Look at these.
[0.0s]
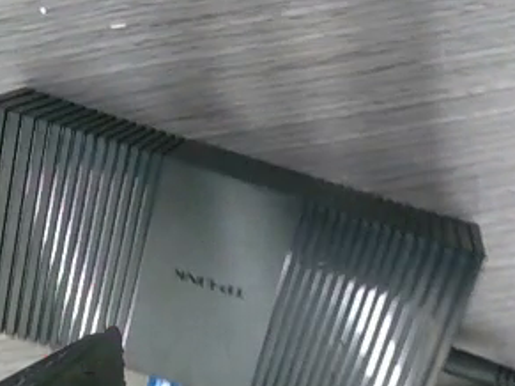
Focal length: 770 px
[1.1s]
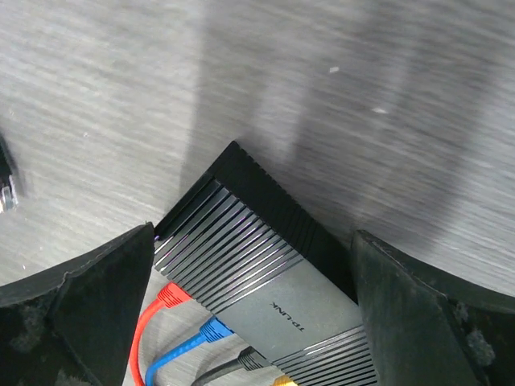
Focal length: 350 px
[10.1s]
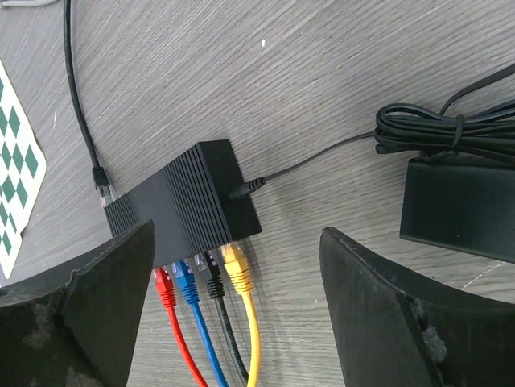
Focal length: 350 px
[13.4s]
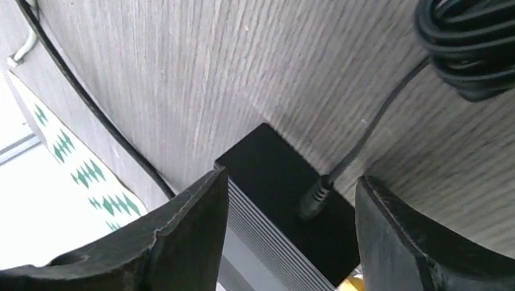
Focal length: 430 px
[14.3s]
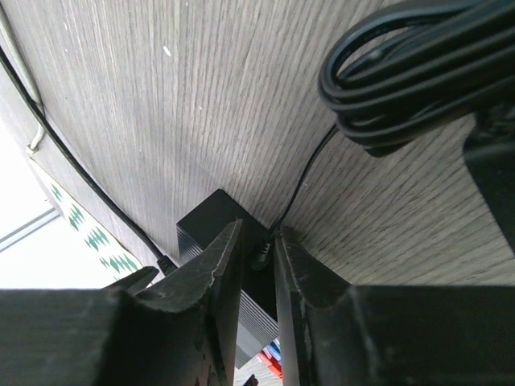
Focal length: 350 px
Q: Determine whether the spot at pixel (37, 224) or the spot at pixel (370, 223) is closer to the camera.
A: The spot at pixel (370, 223).
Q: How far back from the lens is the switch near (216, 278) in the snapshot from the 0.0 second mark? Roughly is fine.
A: 8 inches.
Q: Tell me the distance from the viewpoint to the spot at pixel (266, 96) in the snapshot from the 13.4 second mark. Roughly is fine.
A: 6 inches.
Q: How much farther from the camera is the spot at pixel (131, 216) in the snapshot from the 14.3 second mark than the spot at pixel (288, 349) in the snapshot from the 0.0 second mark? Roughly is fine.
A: 5 inches.
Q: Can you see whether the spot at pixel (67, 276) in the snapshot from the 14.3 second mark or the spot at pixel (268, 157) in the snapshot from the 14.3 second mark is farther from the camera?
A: The spot at pixel (67, 276) in the snapshot from the 14.3 second mark.
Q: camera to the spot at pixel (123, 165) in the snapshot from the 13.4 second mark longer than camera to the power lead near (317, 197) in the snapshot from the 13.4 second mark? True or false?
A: True.
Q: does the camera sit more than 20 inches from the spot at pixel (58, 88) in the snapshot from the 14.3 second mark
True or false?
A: False.
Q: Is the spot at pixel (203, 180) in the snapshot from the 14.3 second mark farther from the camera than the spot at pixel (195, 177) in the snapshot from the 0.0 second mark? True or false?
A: False.
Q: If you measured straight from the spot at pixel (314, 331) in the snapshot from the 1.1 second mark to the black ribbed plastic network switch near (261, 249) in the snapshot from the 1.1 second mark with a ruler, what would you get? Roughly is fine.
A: 2 inches.
